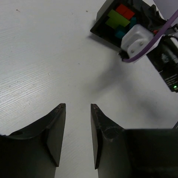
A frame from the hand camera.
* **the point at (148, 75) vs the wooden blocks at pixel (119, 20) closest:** The wooden blocks at pixel (119, 20)
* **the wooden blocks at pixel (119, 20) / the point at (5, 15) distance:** 0.299 meters
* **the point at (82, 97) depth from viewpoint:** 0.377 meters
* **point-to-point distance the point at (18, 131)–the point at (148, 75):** 0.511 meters
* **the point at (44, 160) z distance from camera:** 0.071 meters
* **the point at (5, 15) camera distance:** 0.335 meters
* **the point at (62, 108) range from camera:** 0.127 meters
